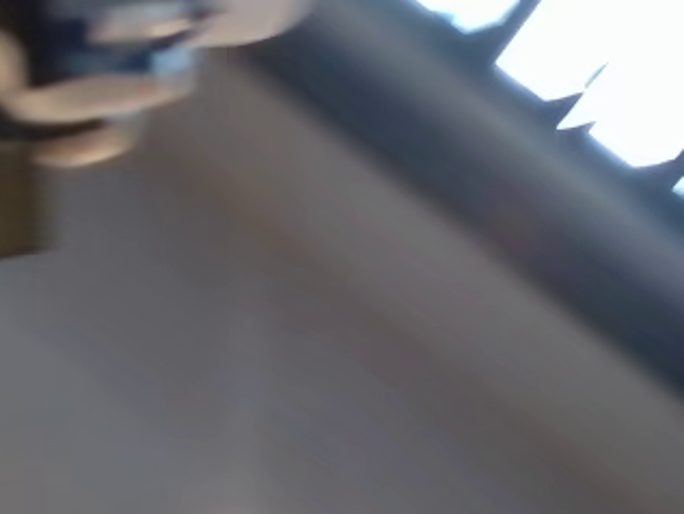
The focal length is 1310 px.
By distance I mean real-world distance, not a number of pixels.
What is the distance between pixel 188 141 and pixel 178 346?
309mm

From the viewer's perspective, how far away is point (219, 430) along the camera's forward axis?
6.182ft

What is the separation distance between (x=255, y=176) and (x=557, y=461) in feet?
2.184

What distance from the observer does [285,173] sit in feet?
6.594

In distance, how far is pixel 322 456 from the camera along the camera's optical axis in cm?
194.1

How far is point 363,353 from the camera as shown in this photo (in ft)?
6.617

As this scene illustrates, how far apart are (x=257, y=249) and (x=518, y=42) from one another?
601 millimetres

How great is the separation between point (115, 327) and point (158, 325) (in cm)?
6.5

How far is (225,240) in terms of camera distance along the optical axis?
76.86 inches

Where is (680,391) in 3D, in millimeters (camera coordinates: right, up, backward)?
(525, -209, -2047)

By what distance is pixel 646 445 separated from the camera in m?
2.079

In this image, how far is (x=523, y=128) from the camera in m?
2.046

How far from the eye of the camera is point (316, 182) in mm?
2021

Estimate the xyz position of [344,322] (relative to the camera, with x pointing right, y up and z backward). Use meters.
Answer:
(0.003, -0.101, -2.017)

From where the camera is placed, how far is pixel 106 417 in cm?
181.7

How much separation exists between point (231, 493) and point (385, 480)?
243 millimetres

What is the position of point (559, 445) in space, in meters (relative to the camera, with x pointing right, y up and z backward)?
(0.348, -0.301, -2.104)

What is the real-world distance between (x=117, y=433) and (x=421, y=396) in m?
0.485
